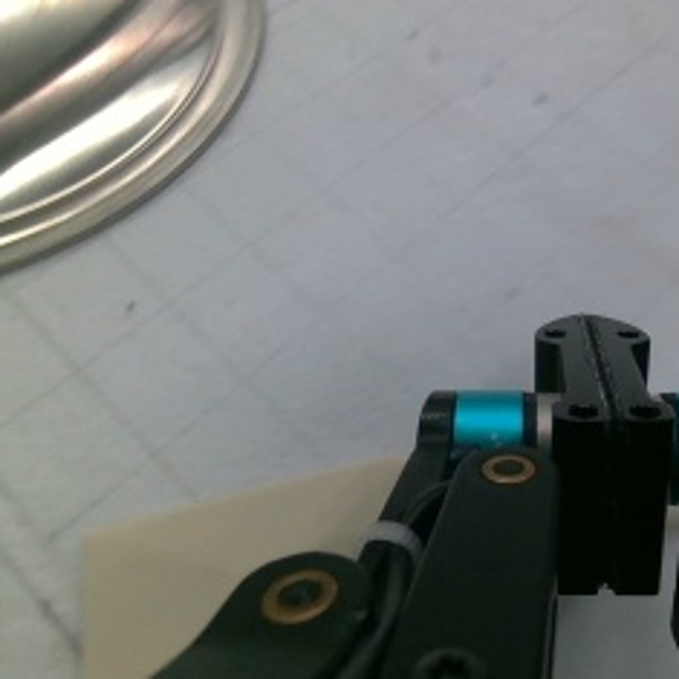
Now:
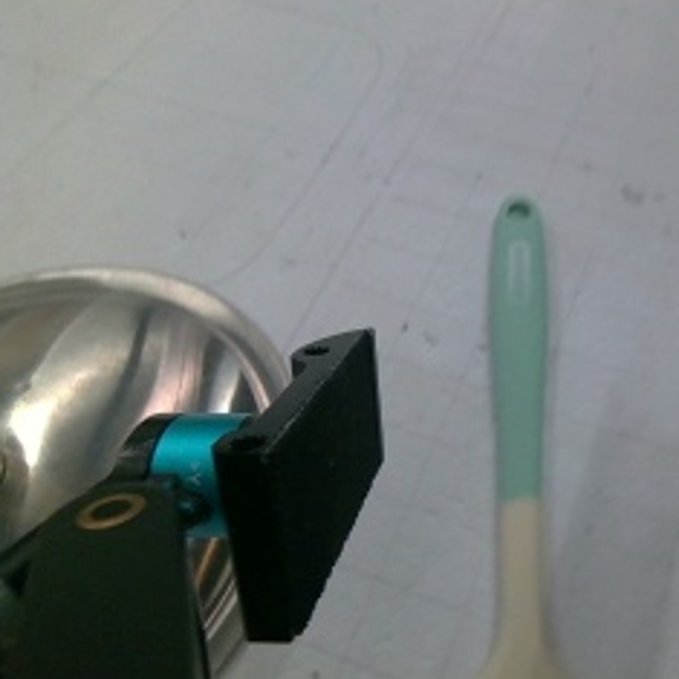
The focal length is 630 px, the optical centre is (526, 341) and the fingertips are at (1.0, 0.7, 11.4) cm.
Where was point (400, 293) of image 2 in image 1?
[425, 4]
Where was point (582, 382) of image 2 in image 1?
[582, 154]
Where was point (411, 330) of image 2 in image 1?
[418, 41]
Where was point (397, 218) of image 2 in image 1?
out of view
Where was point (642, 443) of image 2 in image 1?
[621, 236]
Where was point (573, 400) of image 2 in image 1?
[559, 166]
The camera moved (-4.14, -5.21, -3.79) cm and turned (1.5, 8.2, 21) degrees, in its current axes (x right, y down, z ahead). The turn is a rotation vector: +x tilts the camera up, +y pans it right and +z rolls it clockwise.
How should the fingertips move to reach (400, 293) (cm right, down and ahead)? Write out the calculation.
In image 1: (425, 4)
Lens distortion: small
With the camera's turn undone = (425, 4) rotated by (-1.5, -8.2, -21) degrees = (216, 86)
Parallax in y = 86 − 293 = -207 px
Pixels from centre = 86 − 341 = -255 px
Depth = (focal length × move down − pixels from centre × move ahead) ÷ parallax = (630 × (-5.21) − (-255) × (-3.79)) ÷ (-207) = (-3282.3 − 966.45) ÷ (-207) = -4248.75 ÷ (-207) = 20.5 cm
Right of the camera = (x − centre x) × depth ÷ focal length = (400 − 526) × 20.5 ÷ 630 = -4.1 cm
Down from the camera = (y − centre y) × depth ÷ focal length = (293 − 341) × 20.5 ÷ 630 = -1.6 cm
Offset = (right, down, depth) − fingertips = (-4.1, -1.6, 20.5) − (1.0, 0.7, 11.4) = (-5.1, -2.3, 9.1) cm
Between the fingers? no
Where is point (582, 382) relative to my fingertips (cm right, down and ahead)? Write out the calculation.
In image 1: (582, 154)
Lens distortion: small
With the camera's turn undone = (582, 154) rotated by (-1.5, -8.2, -21) degrees = (426, 179)
Parallax in y = 179 − 382 = -203 px
Pixels from centre = 179 − 341 = -162 px
Depth = (focal length × move down − pixels from centre × move ahead) ÷ parallax = (630 × (-5.21) − (-162) × (-3.79)) ÷ (-203) = (-3282.3 − 613.98) ÷ (-203) = -3896.28 ÷ (-203) = 19.2 cm
Right of the camera = (x − centre x) × depth ÷ focal length = (582 − 526) × 19.2 ÷ 630 = 1.7 cm
Down from the camera = (y − centre y) × depth ÷ focal length = (382 − 341) × 19.2 ÷ 630 = 1.2 cm
Offset = (right, down, depth) − fingertips = (1.7, 1.2, 19.2) − (1.0, 0.7, 11.4) = (0.7, 0.5, 7.8) cm
Between the fingers? no
